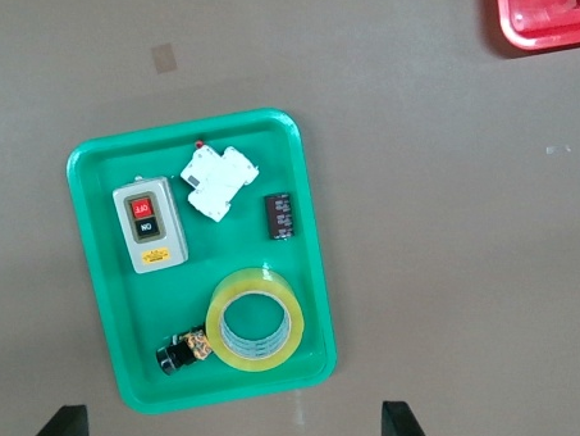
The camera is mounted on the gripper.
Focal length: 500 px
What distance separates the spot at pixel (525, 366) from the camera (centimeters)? roughly 64.9 centimeters
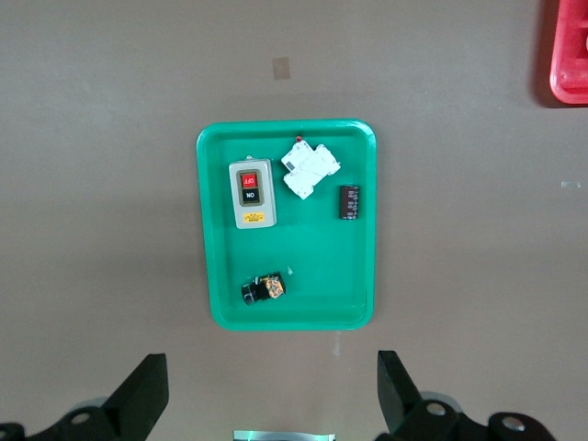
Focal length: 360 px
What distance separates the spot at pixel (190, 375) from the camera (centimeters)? roughly 64.7 centimeters
